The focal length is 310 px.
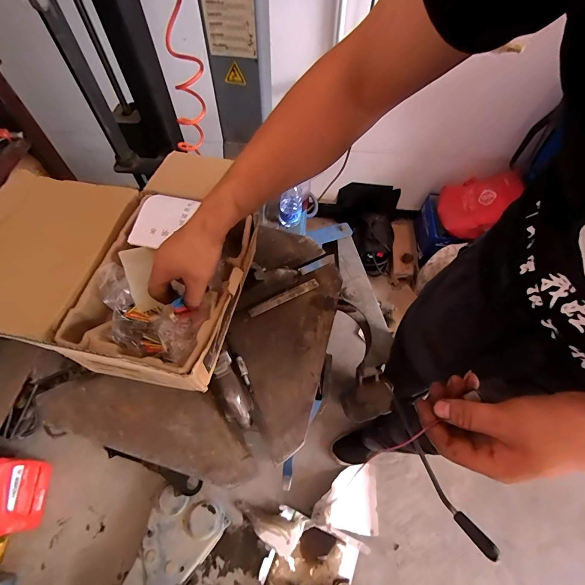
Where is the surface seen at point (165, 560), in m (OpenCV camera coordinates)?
(-0.376, 0.793, 0.888)

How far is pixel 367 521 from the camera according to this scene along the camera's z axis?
3.299 feet

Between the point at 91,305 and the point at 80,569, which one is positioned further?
the point at 80,569

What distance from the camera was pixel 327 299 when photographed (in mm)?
629

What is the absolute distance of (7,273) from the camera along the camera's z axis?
51.6cm

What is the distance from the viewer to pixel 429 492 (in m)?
1.063

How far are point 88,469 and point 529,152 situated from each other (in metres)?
1.965

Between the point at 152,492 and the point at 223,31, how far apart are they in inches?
53.05

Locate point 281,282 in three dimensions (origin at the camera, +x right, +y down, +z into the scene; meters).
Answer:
(-0.024, -0.019, 0.638)

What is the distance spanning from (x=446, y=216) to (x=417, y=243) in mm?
232

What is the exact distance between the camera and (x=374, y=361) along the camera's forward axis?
96.3 cm

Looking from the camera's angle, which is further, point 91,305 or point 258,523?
point 258,523

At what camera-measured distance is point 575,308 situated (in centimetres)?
27.4

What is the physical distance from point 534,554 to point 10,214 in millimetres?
1649

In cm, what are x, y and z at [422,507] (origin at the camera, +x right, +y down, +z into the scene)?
(43.4, 72.5, 104.3)

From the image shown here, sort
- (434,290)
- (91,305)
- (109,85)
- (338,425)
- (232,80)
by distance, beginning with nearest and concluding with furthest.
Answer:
(91,305) < (434,290) < (232,80) < (109,85) < (338,425)

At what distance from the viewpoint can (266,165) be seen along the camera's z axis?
0.350m

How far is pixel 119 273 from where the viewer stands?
453mm

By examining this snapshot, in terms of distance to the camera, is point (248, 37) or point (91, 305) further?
point (248, 37)

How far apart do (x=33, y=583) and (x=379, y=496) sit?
1.124 m

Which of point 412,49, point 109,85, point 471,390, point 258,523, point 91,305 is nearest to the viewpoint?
point 412,49

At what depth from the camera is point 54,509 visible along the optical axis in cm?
101.3

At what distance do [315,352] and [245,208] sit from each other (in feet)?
1.018
